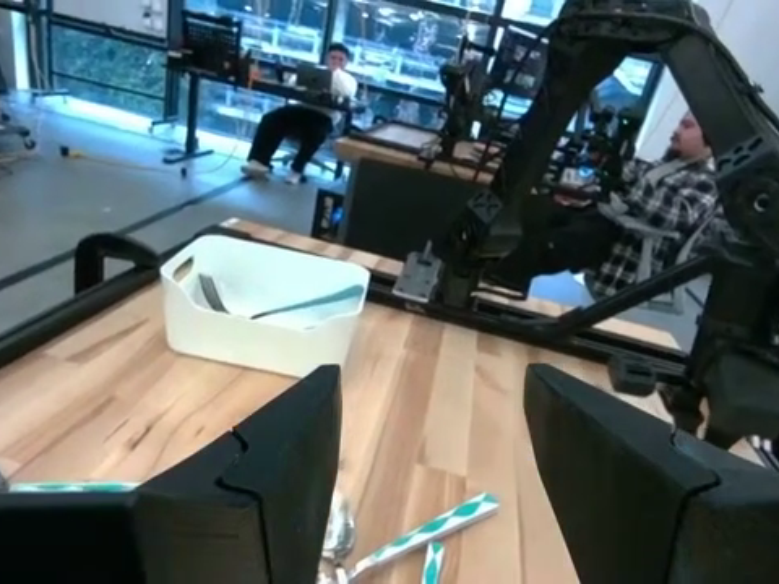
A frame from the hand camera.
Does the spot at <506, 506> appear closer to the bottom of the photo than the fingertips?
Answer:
Yes.
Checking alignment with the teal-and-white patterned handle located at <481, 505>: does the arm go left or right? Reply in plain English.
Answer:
Relative to the end effector, the teal-and-white patterned handle located at <481, 505> falls on the right.
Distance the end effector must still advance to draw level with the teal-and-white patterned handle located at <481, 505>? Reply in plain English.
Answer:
Along the tool axis, the teal-and-white patterned handle located at <481, 505> sits beyond the tool tip by 22.9cm.
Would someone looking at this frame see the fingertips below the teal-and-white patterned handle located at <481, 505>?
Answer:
No.
